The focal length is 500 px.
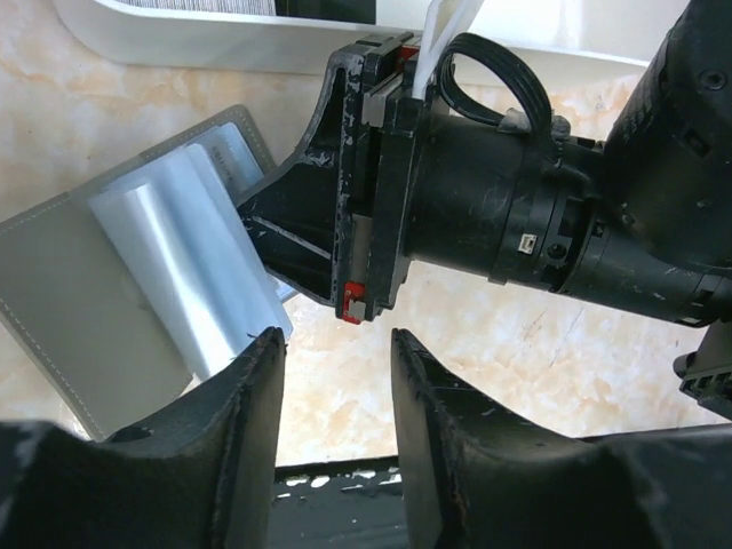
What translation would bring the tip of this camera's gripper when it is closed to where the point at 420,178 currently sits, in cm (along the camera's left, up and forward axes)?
(-2.7, 5.2, 1.9)

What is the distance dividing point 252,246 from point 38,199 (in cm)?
9.9

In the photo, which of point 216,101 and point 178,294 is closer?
point 178,294

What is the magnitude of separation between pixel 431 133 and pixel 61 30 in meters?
0.171

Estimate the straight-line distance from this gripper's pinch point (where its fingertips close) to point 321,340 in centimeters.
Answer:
14.7

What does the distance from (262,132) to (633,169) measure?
0.184 m

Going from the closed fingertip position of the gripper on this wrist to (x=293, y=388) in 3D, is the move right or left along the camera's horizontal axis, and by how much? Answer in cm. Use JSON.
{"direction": "left", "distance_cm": 3.4}

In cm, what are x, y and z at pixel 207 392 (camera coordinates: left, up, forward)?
(3.0, -2.3, 9.3)

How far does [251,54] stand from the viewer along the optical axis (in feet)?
0.708

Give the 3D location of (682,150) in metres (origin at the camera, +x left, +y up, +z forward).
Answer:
(-0.066, 0.026, 0.107)

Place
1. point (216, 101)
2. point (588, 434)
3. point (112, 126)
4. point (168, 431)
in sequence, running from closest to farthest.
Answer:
point (168, 431) < point (112, 126) < point (216, 101) < point (588, 434)

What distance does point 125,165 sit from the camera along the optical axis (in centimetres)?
22.2

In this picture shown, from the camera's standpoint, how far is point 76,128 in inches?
8.47

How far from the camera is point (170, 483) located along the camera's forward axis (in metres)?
0.047

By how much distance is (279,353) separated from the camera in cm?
13.0

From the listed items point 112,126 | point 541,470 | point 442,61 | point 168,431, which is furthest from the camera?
point 112,126

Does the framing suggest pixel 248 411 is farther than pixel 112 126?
No

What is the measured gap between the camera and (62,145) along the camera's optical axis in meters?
0.213

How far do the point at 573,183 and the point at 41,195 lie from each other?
0.218 metres

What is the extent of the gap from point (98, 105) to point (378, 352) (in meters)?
0.206

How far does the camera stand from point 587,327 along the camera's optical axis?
41.3 centimetres

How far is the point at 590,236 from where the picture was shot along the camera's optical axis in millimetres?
159

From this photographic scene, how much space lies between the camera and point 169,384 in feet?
0.740

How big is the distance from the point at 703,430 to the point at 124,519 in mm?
617

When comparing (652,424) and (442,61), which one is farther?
(652,424)

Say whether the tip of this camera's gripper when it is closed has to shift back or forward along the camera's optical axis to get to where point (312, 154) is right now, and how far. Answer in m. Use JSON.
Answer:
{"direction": "forward", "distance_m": 0.031}

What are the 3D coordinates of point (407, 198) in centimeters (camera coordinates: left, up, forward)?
(-1.4, 2.5, 16.5)
